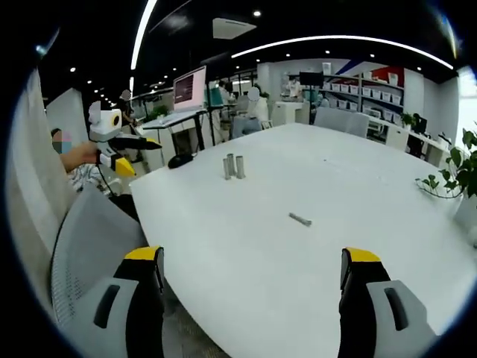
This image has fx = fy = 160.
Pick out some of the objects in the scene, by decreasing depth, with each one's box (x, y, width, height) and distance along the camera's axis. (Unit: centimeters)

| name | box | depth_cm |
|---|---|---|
| white storage bin | [322, 63, 10, 12] | 378.0 |
| computer monitor | [173, 66, 33, 44] | 74.5 |
| black computer mouse | [168, 154, 26, 15] | 57.0 |
| small metal cylinder | [227, 154, 9, 22] | 45.4 |
| small metal cylinder | [236, 156, 9, 23] | 45.2 |
| white desk | [131, 124, 346, 234] | 28.6 |

